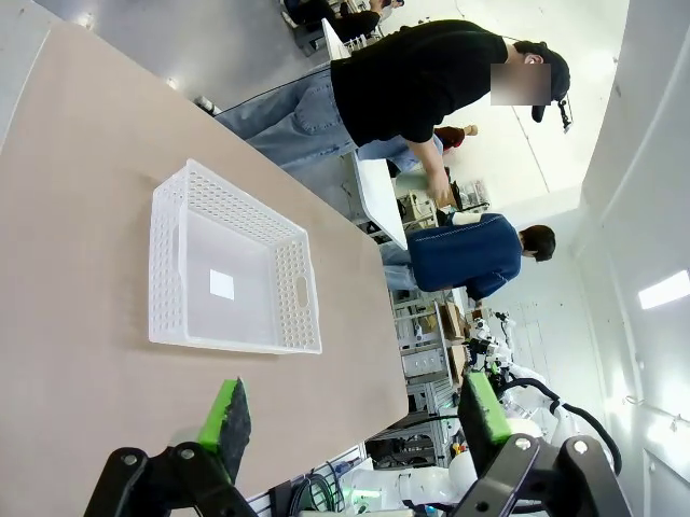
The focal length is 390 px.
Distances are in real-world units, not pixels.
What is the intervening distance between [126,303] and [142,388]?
9.3 centimetres

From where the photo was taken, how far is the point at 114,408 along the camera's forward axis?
0.321m

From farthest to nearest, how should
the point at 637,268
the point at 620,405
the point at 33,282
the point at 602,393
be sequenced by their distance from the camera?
the point at 602,393 → the point at 620,405 → the point at 637,268 → the point at 33,282

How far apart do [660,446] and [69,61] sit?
4.476m

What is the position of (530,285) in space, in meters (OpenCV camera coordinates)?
(2.404, 0.286, 4.653)

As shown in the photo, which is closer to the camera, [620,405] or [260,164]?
[260,164]

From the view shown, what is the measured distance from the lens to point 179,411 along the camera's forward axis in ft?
1.301

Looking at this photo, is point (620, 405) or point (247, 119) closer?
point (247, 119)

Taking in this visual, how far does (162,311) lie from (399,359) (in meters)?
0.932

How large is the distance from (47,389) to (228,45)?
2745 millimetres

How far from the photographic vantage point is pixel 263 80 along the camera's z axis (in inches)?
108.91

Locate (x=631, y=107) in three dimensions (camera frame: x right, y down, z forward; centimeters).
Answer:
(228.4, -125.0, 233.3)

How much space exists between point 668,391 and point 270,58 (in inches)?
179.88

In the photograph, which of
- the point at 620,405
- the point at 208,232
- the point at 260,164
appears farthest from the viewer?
the point at 620,405

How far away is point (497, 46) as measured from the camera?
0.961 metres

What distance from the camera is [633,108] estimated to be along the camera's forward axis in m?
2.308

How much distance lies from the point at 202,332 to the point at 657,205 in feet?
10.930

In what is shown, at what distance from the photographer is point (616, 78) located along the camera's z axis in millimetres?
2405

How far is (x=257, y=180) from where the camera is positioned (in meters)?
0.687

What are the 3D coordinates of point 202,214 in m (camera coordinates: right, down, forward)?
(-0.201, -0.069, 0.525)

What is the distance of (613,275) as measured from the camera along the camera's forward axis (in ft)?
11.771

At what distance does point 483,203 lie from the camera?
4522 mm

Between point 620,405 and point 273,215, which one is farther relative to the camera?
point 620,405
